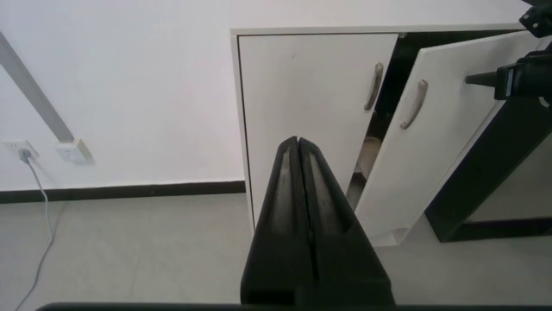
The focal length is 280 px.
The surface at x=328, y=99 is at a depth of 0.522 metres.
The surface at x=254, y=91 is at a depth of 0.488 metres.
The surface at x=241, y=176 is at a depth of 1.099 metres.
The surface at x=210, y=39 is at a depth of 0.721 metres.
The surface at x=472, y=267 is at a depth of 1.011 metres.
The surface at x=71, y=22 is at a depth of 0.675 metres.
